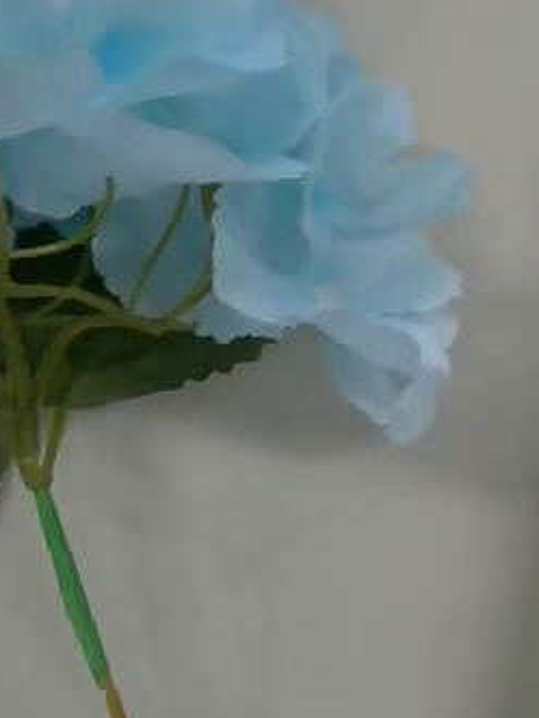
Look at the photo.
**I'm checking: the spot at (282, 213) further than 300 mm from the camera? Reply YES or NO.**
NO.

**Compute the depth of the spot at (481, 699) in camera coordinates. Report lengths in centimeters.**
About 19.7 cm.

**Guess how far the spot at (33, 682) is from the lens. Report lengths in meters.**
About 0.212 m.

